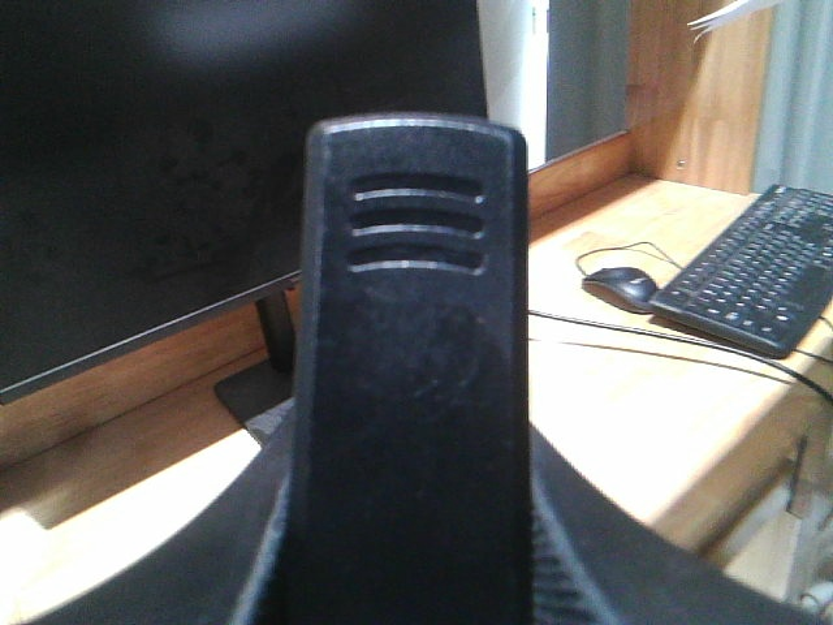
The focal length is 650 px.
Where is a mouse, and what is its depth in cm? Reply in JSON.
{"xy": [621, 285], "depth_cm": 79.9}
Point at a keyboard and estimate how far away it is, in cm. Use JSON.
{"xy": [762, 267], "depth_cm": 78.8}
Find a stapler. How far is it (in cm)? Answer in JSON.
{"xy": [410, 366], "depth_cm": 7.9}
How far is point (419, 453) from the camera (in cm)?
7.7
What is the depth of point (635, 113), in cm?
119.5
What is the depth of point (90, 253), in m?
0.502
